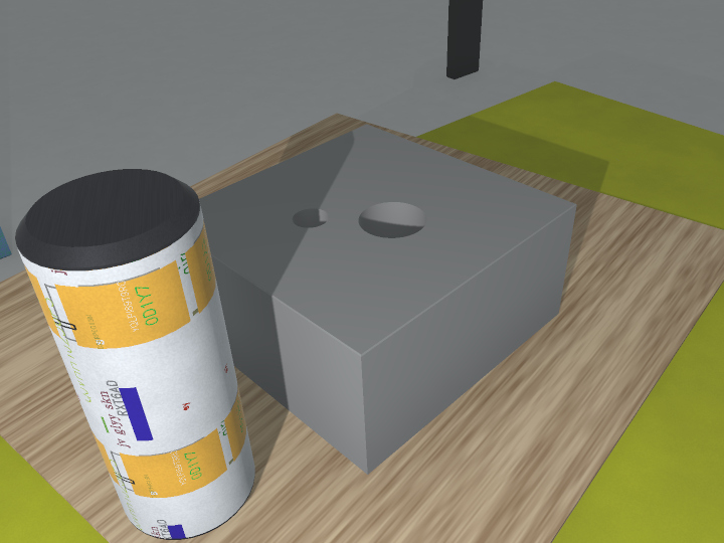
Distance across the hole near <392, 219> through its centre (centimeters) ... 3.2 cm
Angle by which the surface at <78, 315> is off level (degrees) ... 90 degrees
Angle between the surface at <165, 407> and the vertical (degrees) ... 0 degrees
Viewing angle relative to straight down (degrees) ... 54 degrees
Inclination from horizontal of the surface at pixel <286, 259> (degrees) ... 0 degrees
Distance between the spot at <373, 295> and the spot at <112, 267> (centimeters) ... 11.3 cm
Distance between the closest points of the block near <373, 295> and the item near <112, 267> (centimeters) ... 2.8 cm
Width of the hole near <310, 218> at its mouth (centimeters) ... 1.7 cm
